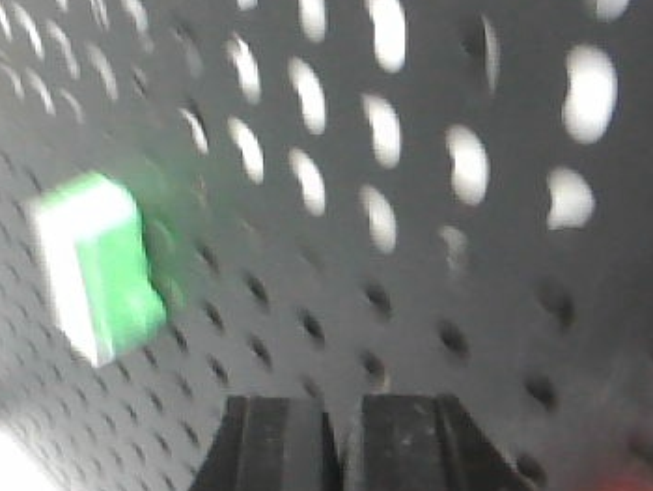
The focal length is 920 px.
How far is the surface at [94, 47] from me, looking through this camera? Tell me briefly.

0.218 meters or so.

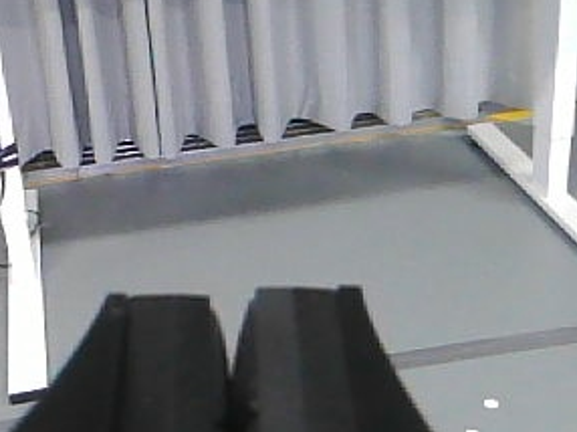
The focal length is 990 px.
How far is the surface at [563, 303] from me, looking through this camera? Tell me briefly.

1.758 meters or so.

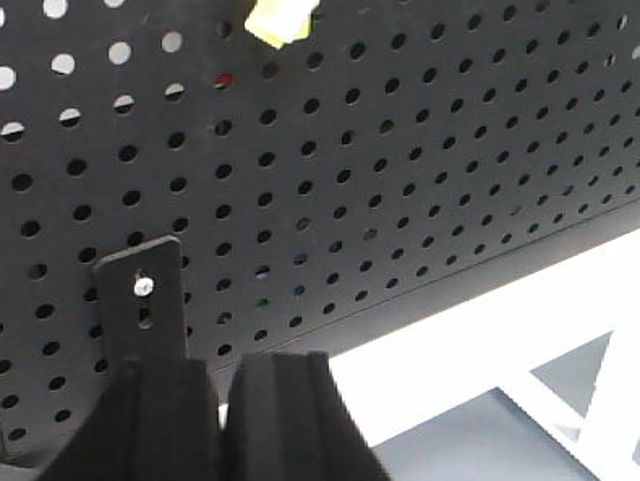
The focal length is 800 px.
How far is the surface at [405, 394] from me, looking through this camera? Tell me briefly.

0.346 meters or so.

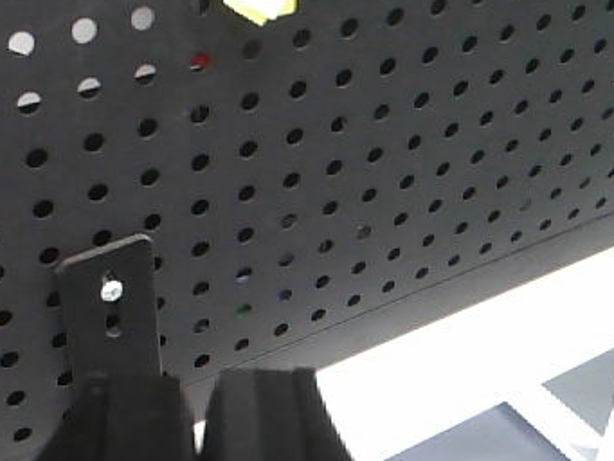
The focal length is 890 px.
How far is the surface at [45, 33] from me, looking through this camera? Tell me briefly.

0.206 meters or so.

